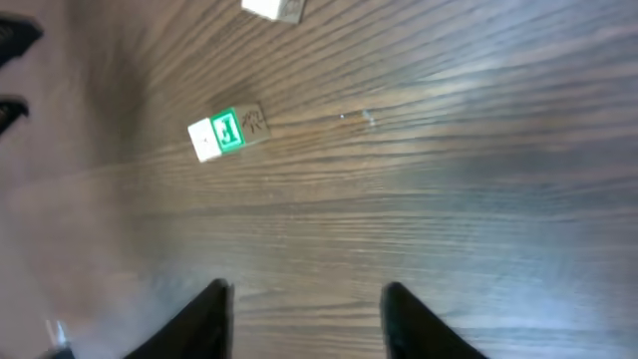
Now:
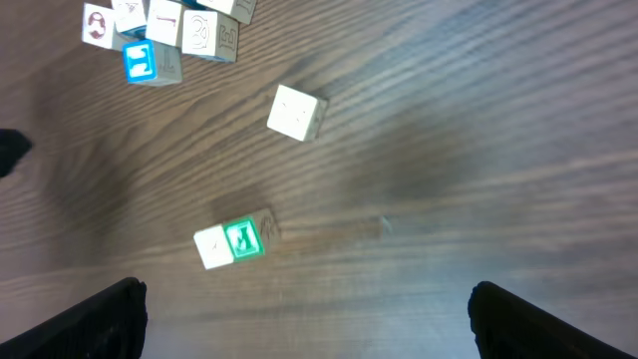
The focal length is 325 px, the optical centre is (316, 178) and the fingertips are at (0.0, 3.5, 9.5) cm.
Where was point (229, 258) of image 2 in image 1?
[217, 150]
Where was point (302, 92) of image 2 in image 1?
out of view
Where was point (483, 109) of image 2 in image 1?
out of view
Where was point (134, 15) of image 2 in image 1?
out of view
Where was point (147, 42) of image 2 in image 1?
out of view
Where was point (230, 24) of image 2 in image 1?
out of view
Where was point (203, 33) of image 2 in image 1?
out of view
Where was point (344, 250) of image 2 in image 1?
[328, 146]
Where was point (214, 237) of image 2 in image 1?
[204, 130]
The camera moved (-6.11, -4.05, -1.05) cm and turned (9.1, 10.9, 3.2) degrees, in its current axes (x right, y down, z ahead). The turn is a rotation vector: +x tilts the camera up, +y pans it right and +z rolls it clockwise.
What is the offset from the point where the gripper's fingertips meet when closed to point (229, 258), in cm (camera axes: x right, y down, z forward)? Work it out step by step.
In image 1: (217, 150)
Lens distortion: small
Corrected for the turn = (217, 150) rotated by (-9.1, -10.9, -3.2) degrees = (144, 210)
Disparity in x = 144 - 229 = -85 px
Pixels from centre = 144 - 316 = -172 px
Depth = (focal length · move right - pixels from centre · move ahead) / disparity = (325 · (-6.11) - (-172) · (-1.05)) / (-85) = (-1985.75 - 180.6) / (-85) = -2166.35 / (-85) = 25.5 cm
Right of the camera = (x - centre x) · depth / focal length = (229 - 316) · 25.5 / 325 = -6.8 cm
Down from the camera = (y - centre y) · depth / focal length = (258 - 178) · 25.5 / 325 = 6.3 cm
Offset = (right, down, depth) - fingertips = (-6.8, 6.3, 25.5) - (0.0, 3.5, 9.5) = (-6.8, 2.8, 16.0) cm
If I closed now, would that point be between the fingertips? no
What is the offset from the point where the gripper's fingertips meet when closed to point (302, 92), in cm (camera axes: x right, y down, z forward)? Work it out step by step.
In image 1: out of view, so can't triangulate
Estimated depth ≈ 21.7 cm
Right of the camera = (x - centre x) · depth / focal length = (302 - 316) · 21.7 / 325 = -0.9 cm
Down from the camera = (y - centre y) · depth / focal length = (92 - 178) · 21.7 / 325 = -5.7 cm
Offset = (right, down, depth) - fingertips = (-0.9, -5.7, 21.7) - (0.0, 3.5, 9.5) = (-0.9, -9.2, 12.2) cm
If I closed now, would that point be between the fingertips? no
